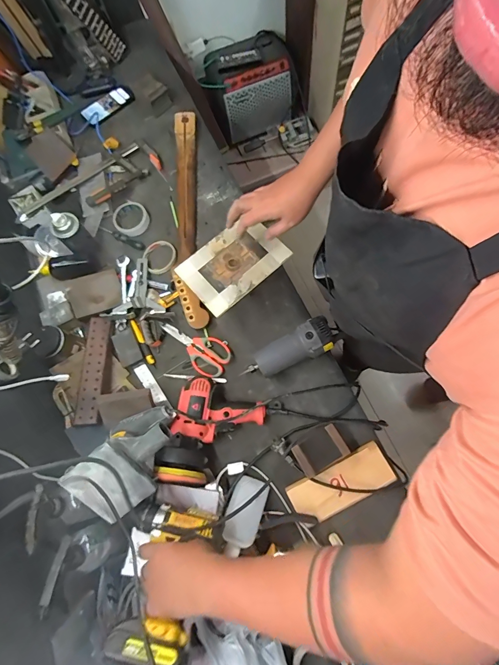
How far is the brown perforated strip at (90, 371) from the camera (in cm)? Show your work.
Edge pixels: (104, 318), (88, 426)
Actual size ≈ 24.1 cm
Apparent size = √((104 − 88)² + (426 − 318)²) = 109 px
Focal length ≈ 330 px
Distance from the camera = focal length × actual size ÷ apparent size = 330 × 24.1 ÷ 109 = 73.0 cm
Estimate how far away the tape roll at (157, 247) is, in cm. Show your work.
Edge pixels: (159, 240), (159, 275)
Actual size ≈ 8.8 cm
Apparent size = 275 − 240 = 35 px
Distance from the camera = focal length × actual size ÷ apparent size = 330 × 8.8 ÷ 35 = 83.0 cm
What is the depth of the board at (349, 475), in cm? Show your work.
Edge pixels: (294, 509), (386, 459)
Actual size ≈ 20.0 cm
Apparent size = √((386 − 294)² + (509 − 459)²) = 105 px
Distance from the camera = focal length × actual size ÷ apparent size = 330 × 20.0 ÷ 105 = 62.9 cm
